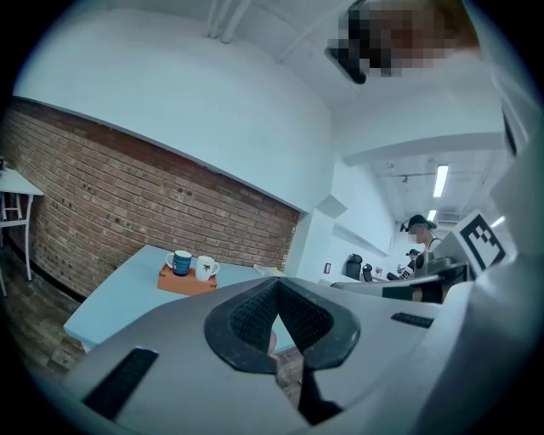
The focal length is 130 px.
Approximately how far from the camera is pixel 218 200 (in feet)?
3.034

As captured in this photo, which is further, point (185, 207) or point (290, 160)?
point (290, 160)

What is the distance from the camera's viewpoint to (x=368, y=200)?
2.158 m

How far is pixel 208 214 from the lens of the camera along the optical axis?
89.4 centimetres

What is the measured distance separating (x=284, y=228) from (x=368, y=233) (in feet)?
6.563

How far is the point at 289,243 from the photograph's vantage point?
1320mm

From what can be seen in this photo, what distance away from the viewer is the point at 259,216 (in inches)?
44.23

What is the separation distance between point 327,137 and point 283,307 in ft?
6.019

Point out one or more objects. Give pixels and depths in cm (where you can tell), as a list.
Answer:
- brown wooden block (185,279): 42.5 cm
- blue striped cup (180,263): 42.3 cm
- brick wall (127,200)
- white cup (206,268): 47.7 cm
- light blue table (118,302)

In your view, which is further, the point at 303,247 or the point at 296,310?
the point at 303,247

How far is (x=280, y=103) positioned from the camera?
1020 millimetres

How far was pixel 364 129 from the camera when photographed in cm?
105.3

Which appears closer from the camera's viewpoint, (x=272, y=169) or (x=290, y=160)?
(x=272, y=169)

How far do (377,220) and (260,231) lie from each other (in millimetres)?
2928

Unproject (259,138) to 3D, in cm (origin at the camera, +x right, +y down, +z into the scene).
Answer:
(-11.5, -63.1, 92.7)

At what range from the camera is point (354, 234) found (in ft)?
6.317

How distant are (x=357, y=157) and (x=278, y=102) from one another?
3.211 feet

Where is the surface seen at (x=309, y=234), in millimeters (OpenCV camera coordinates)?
(343, 173, 1203)
